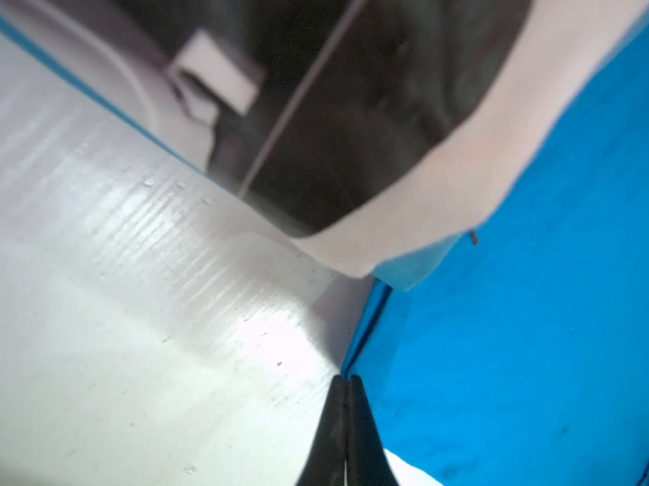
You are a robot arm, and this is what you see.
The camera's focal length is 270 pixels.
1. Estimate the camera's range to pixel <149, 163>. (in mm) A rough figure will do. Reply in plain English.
The distance between the lens and pixel <149, 163> is 83 mm.
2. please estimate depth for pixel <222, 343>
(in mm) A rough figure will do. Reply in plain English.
The depth of pixel <222, 343> is 109 mm.
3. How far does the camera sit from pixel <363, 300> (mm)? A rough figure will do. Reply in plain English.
From where the picture was taken, pixel <363, 300> is about 118 mm away.
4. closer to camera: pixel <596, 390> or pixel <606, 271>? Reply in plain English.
The nearer to the camera, of pixel <596, 390> and pixel <606, 271>, is pixel <606, 271>.
